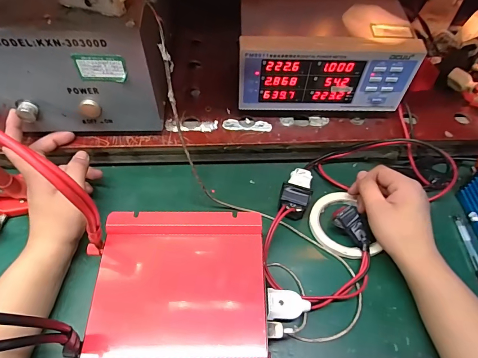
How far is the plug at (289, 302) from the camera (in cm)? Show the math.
Opposite edges: (267, 304), (311, 304)
Real span: about 4.8 cm
Span in the image = 311 - 267 = 44 px
Focal length: about 330 px
Depth = focal length * real span / span in the image = 330 * 4.8 / 44 = 36.0 cm
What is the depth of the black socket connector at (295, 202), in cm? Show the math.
Opposite edges: (298, 185), (289, 219)
Real span: about 4.5 cm
Span in the image = sqrt((298 - 289)^2 + (219 - 185)^2) = 35 px
Depth = focal length * real span / span in the image = 330 * 4.5 / 35 = 42.4 cm
